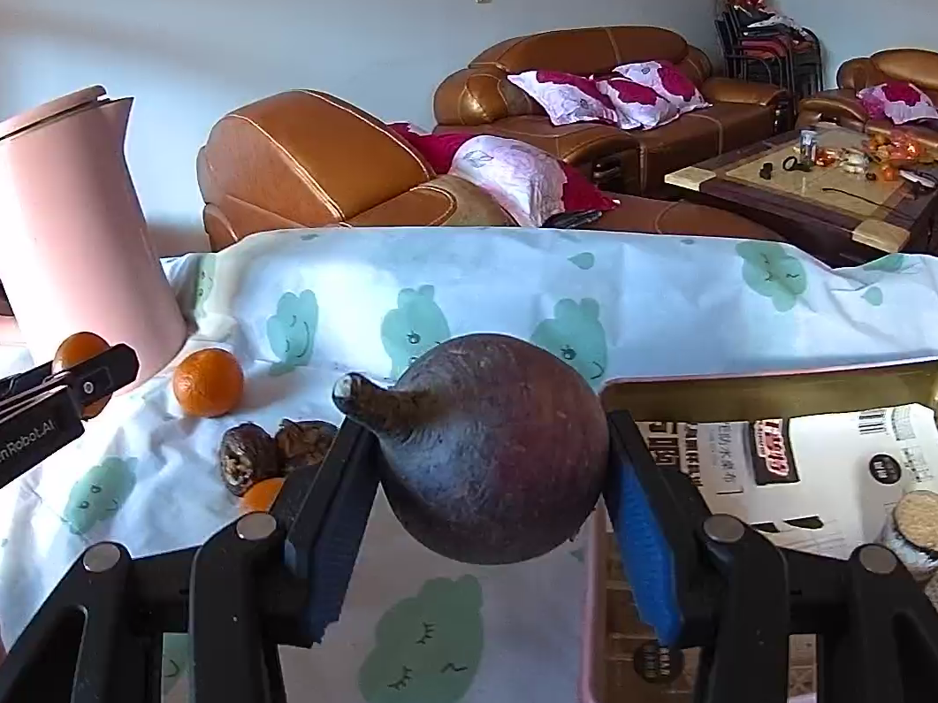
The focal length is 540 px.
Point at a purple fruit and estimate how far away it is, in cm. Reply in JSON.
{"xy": [491, 432], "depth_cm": 9.5}
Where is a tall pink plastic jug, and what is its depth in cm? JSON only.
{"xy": [49, 178], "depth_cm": 26.6}
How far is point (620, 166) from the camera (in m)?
2.164
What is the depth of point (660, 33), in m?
3.197
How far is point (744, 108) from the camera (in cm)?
289.0
